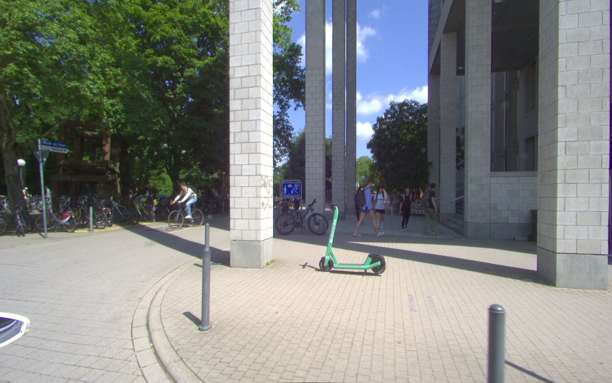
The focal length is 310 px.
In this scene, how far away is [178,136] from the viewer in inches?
662

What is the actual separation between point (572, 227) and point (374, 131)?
2048cm

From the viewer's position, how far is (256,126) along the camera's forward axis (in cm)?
590

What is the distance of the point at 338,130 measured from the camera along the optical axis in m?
16.5

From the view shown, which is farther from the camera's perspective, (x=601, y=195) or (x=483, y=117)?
(x=483, y=117)

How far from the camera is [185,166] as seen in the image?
17.9m

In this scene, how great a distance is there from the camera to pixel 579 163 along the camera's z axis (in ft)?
15.0

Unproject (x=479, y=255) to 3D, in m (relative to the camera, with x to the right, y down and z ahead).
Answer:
(3.81, 1.22, 6.86)

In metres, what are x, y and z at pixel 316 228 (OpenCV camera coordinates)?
(0.37, 1.06, 11.29)

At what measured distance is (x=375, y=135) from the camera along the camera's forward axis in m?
23.6

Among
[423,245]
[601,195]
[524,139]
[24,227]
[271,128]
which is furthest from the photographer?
[524,139]

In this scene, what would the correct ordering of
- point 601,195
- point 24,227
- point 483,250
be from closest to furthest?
point 601,195, point 483,250, point 24,227

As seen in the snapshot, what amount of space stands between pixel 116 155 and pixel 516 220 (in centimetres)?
1927

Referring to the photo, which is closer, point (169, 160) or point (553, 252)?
point (553, 252)

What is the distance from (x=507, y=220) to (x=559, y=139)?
5797 millimetres

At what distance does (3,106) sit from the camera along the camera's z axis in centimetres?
1131

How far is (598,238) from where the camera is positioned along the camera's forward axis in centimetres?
453

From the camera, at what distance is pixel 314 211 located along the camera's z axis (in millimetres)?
11213

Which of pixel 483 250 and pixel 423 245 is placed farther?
pixel 423 245

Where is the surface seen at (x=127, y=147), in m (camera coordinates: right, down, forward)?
(-11.43, -3.04, 19.99)

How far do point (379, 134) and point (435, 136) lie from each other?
405 cm

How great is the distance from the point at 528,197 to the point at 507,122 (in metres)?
15.0

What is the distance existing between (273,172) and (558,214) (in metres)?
4.84
